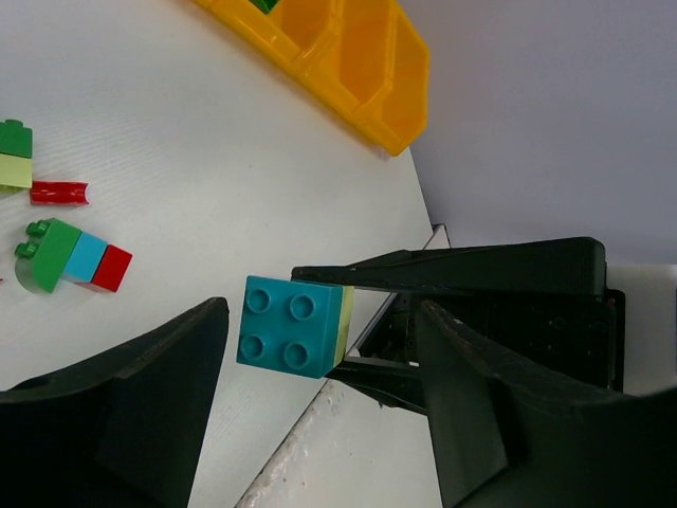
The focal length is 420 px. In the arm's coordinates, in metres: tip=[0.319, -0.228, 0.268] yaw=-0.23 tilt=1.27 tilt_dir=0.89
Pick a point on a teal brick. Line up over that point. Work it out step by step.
Teal brick: pixel (280, 326)
Going straight down, the gripper lands at: (319, 307)
Gap right in the image ≈ -0.016 m
Gap up in the image ≈ -0.008 m
Image right, in the arm's axes = (cos(yaw), sin(yaw)) = (cos(-0.23), sin(-0.23)) = (0.974, -0.228)
Image up, in the arm's axes = (-sin(yaw), cos(yaw)) = (0.228, 0.974)
Move = gap right × image right + gap up × image up = -0.016 × (0.974, -0.228) + (-0.008) × (0.228, 0.974) = (-0.017, -0.004) m
Goal = tip + move = (0.319, -0.228) + (-0.017, -0.004) = (0.302, -0.232) m
Length of the move = √((-0.017)² + (-0.004)²) = 0.017 m
Lined up before moving (within 0.02 m)? 0.017 < 0.02, so yes
